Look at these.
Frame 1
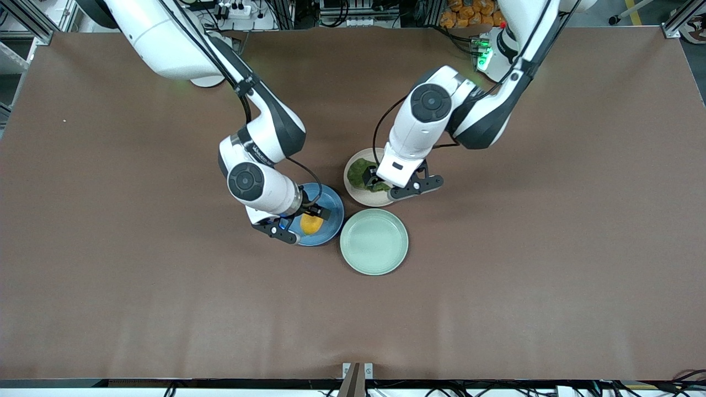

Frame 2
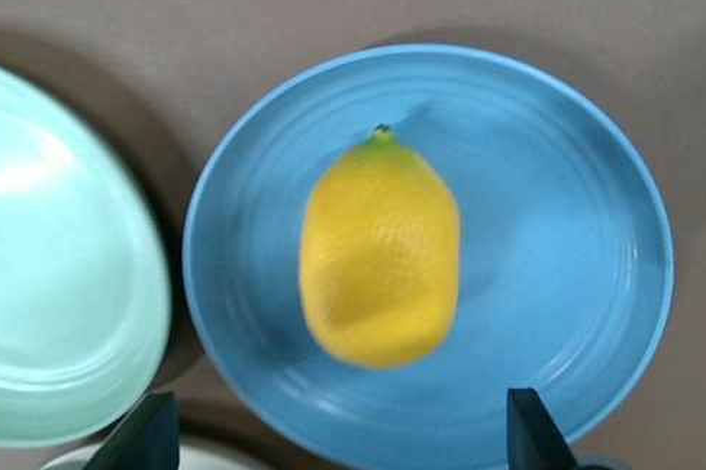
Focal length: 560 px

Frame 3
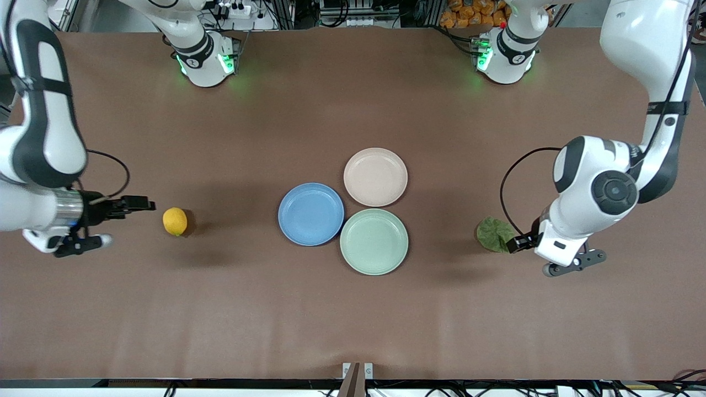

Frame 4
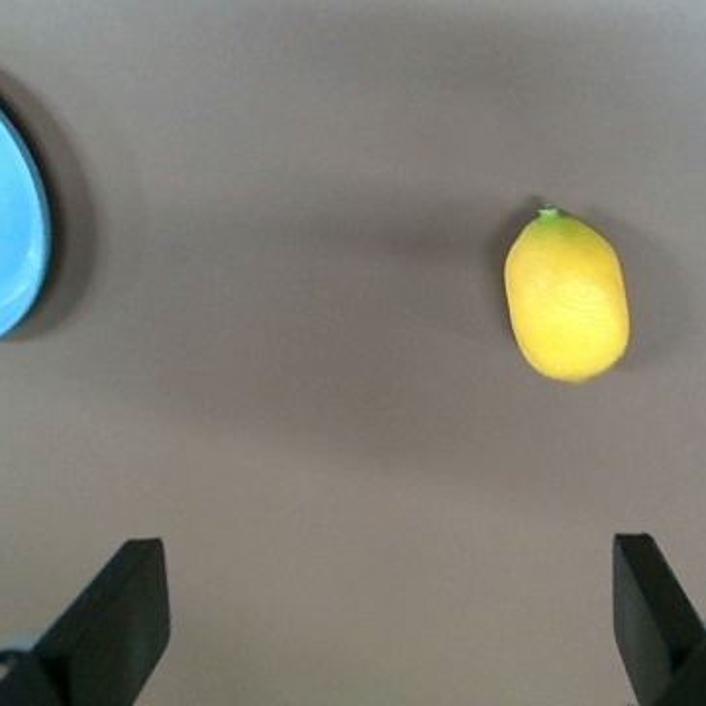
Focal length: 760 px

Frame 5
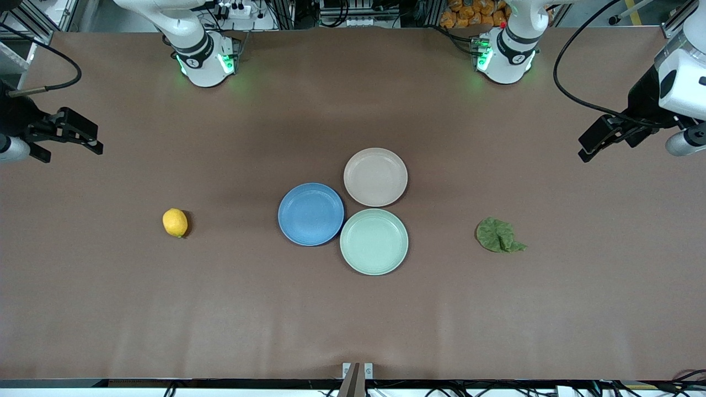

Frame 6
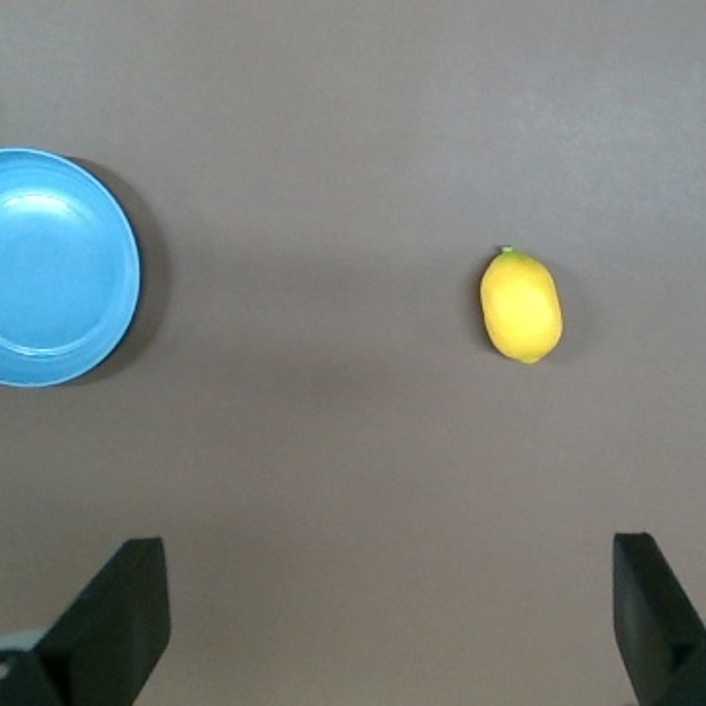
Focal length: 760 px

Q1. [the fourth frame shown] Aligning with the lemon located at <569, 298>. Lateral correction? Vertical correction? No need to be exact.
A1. It needs 0.07 m right and 0.02 m up.

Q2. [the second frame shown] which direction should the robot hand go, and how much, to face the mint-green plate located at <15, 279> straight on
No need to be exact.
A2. Approximately 0.17 m left and 0.01 m up.

